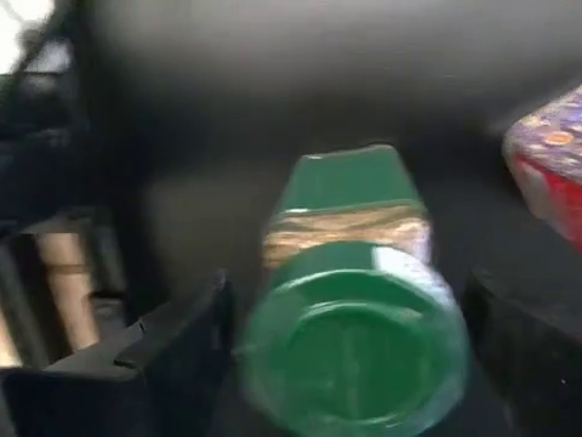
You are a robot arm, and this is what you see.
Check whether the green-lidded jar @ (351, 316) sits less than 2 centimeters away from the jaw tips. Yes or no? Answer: No.
